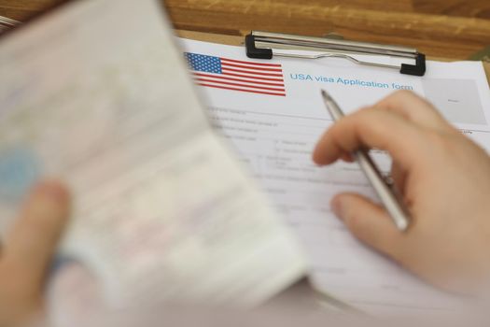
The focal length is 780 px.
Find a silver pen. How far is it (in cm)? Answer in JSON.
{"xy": [374, 174], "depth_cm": 43.5}
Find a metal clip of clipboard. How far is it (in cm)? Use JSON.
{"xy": [331, 49], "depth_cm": 54.2}
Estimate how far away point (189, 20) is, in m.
0.55
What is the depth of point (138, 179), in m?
0.34
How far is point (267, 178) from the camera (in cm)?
46.5
